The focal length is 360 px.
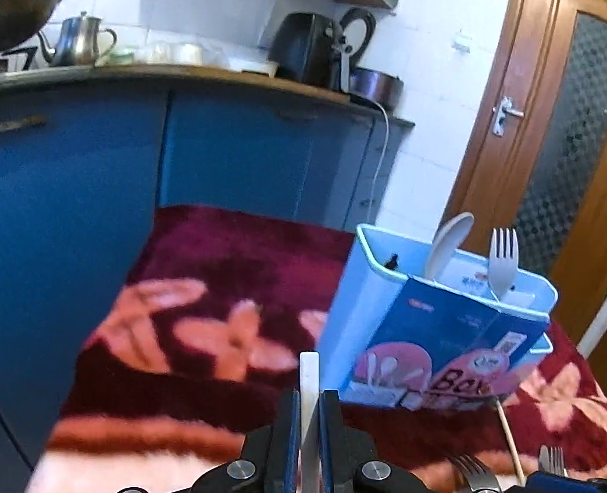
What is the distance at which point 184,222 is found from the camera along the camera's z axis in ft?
1.464

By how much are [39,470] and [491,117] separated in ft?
5.357

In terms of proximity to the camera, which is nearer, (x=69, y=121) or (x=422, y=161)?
(x=69, y=121)

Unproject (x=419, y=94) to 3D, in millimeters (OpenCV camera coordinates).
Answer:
(503, -696, 1449)

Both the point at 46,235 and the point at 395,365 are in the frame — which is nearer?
the point at 395,365

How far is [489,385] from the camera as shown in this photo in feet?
0.781

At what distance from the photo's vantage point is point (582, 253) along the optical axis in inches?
47.43

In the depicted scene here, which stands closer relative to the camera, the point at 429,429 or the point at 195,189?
the point at 429,429

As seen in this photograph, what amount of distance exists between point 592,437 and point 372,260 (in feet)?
1.017

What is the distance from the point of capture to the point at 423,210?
1576 millimetres

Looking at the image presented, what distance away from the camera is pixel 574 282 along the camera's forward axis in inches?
49.04

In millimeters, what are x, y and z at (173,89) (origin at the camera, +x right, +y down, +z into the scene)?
(-203, -256, 506)

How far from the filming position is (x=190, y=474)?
0.163 meters

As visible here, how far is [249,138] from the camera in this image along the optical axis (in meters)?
0.717

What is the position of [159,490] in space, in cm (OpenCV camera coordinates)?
(-8.0, 12.7, 14.8)

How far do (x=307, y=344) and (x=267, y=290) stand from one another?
0.080 m

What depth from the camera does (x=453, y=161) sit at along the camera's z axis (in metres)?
1.449

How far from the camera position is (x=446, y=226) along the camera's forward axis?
23.4 centimetres

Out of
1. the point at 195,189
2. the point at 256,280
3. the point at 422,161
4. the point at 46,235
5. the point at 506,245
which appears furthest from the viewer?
the point at 422,161

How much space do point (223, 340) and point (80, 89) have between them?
37.6 cm

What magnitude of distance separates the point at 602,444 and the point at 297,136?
2.774 ft

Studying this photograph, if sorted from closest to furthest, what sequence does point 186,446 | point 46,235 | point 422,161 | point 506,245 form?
1. point 186,446
2. point 506,245
3. point 46,235
4. point 422,161

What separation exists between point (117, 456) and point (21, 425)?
50.9 cm
